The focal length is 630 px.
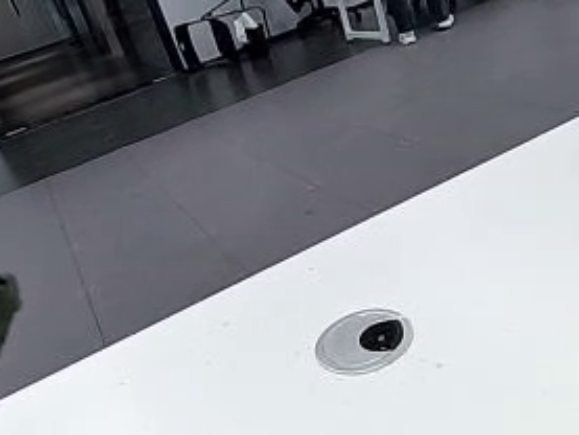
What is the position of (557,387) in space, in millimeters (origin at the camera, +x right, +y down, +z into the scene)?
(135, 86, 301)

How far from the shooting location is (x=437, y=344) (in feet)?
1.194

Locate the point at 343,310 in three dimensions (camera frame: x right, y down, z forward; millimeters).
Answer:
(37, 64, 427)

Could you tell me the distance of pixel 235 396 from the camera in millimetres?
383

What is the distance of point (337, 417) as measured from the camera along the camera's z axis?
0.336 meters

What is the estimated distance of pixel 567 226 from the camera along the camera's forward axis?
1.405 feet

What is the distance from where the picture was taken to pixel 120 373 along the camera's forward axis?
0.451 metres

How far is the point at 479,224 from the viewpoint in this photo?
1.536ft

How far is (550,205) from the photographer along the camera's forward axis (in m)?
0.461

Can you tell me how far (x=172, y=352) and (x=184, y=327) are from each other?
1.18 inches

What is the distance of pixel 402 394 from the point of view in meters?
0.335

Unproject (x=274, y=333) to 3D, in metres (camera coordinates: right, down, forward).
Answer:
(-0.010, 0.080, 0.433)

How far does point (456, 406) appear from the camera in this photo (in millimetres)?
312
